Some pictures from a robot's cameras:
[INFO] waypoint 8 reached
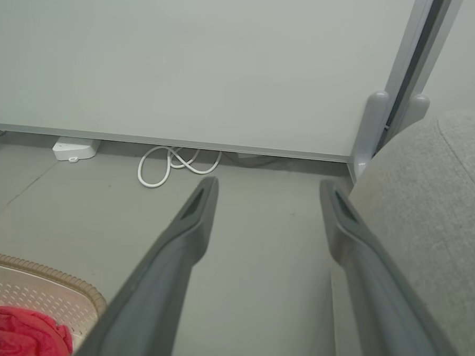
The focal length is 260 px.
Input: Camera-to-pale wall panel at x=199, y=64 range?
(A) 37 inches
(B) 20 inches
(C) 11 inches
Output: B
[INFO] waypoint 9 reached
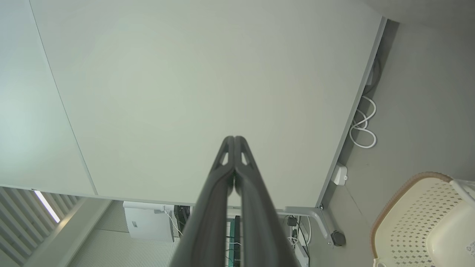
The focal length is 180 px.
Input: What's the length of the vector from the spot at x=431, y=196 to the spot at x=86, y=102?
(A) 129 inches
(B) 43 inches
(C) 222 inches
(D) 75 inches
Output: B
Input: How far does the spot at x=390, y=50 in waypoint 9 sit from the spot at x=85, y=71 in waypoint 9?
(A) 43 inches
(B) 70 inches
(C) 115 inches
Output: A
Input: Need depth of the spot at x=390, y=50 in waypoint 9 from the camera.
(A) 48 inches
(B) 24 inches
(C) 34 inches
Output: B
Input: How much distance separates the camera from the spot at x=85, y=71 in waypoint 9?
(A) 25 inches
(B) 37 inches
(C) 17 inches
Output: A
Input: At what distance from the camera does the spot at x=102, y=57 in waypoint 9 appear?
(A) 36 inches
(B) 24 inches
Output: B
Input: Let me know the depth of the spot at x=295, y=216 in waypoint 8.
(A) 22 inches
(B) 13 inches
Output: A
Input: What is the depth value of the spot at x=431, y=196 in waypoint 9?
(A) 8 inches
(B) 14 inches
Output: B
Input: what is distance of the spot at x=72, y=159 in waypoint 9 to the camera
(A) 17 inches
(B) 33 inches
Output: B
